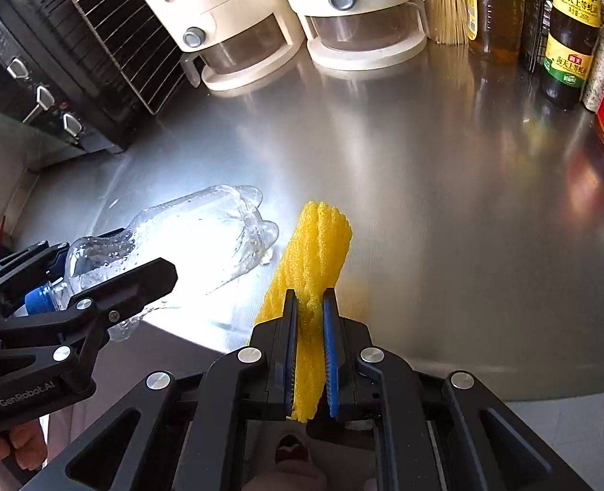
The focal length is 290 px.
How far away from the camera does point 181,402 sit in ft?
0.21

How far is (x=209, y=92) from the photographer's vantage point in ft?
1.17

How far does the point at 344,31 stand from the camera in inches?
10.01

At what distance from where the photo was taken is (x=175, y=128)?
34.3cm

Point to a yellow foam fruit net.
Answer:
(311, 257)

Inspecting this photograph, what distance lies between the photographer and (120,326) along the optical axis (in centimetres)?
10.6

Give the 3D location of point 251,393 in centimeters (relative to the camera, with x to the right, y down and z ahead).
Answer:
(-1.4, 4.0, 7.1)

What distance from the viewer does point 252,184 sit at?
251 mm

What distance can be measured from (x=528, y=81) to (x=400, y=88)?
14.9 cm

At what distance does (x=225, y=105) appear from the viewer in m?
0.33

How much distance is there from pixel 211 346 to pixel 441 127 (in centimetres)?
25.4

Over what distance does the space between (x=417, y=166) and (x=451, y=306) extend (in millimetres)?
108

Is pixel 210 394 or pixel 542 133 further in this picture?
pixel 542 133

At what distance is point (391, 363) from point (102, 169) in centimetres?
47.9

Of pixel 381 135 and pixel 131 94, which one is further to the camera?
pixel 131 94

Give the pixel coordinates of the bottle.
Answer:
[192, 233]

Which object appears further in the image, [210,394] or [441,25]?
[441,25]

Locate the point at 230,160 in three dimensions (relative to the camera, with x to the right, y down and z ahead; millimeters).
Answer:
(-71, -83, 275)

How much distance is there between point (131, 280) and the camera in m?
0.11
